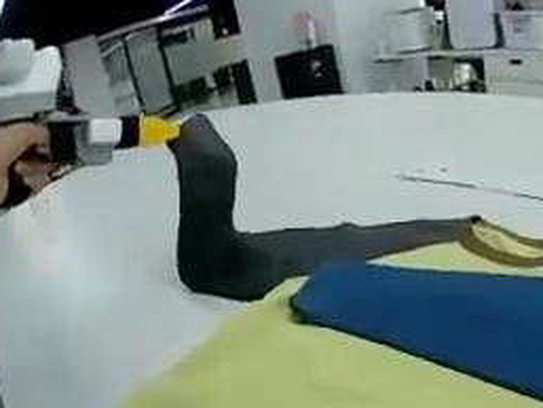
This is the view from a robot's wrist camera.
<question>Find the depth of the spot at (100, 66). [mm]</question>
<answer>5844 mm from the camera.</answer>
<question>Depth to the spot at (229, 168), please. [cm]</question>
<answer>Roughly 43.1 cm.</answer>
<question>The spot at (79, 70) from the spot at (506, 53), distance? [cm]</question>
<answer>Best guess: 541.4 cm.</answer>
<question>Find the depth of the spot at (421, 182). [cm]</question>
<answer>I'd say 58.0 cm.</answer>
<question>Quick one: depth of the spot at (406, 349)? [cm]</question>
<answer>The spot at (406, 349) sits about 29.1 cm away.</answer>
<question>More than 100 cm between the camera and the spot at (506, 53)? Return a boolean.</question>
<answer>True</answer>
